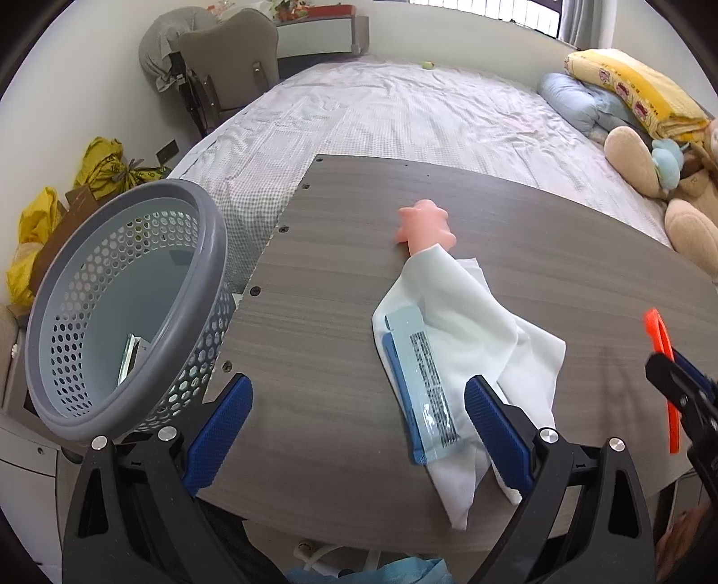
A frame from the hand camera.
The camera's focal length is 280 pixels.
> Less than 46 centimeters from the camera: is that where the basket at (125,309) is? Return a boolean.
True
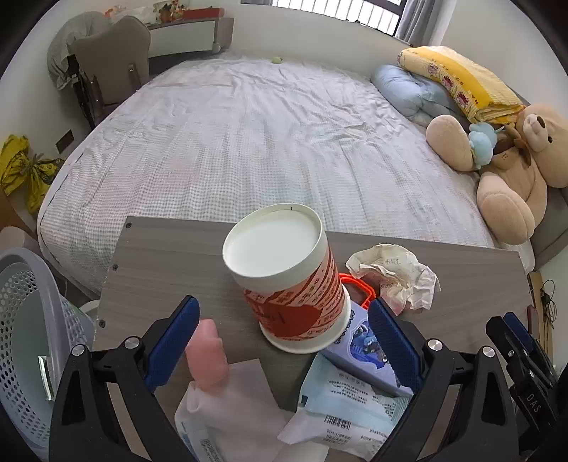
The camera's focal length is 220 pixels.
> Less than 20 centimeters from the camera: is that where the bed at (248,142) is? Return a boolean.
False
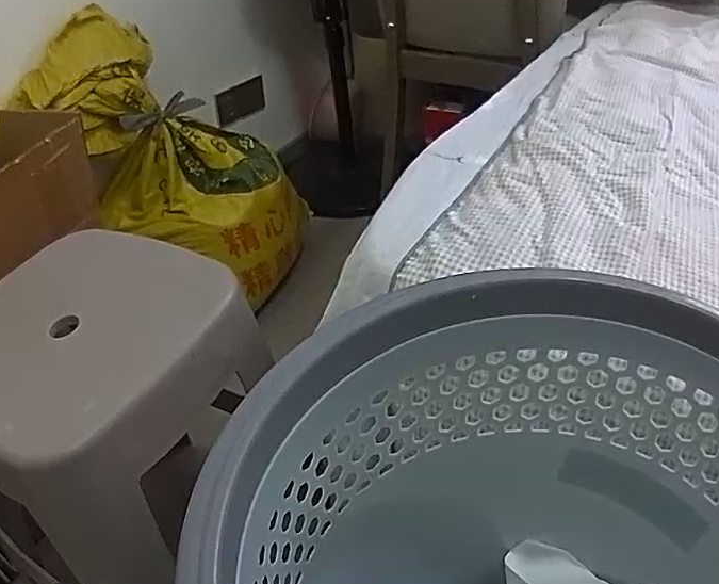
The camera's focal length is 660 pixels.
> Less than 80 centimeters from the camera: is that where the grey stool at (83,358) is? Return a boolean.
True
